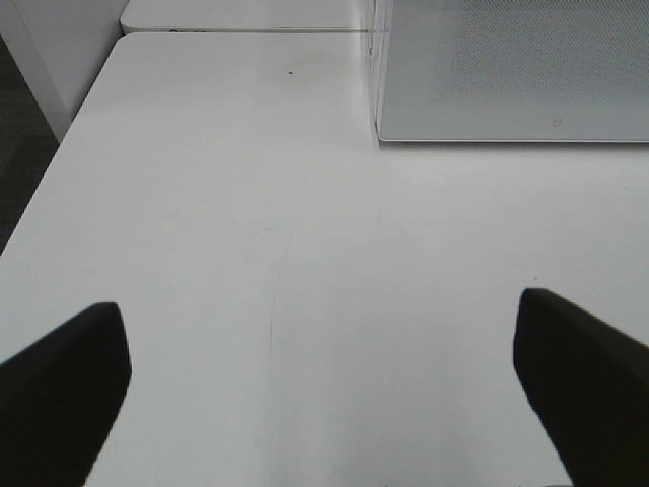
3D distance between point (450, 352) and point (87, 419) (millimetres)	328
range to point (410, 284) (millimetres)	432
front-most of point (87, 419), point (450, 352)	point (87, 419)
